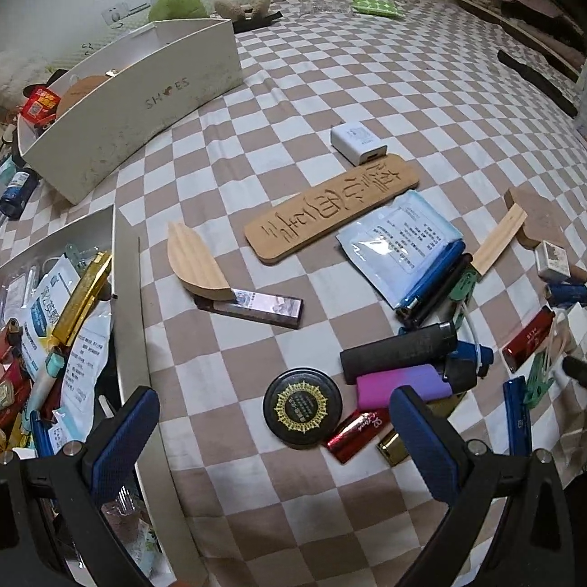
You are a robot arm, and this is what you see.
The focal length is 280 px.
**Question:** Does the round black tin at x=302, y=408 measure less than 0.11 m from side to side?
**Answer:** yes

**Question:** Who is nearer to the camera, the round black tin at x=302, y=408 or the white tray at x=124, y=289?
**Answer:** the round black tin

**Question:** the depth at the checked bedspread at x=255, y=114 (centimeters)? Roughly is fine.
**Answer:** 27 cm

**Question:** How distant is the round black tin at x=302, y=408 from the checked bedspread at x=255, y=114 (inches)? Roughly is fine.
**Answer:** 13 in

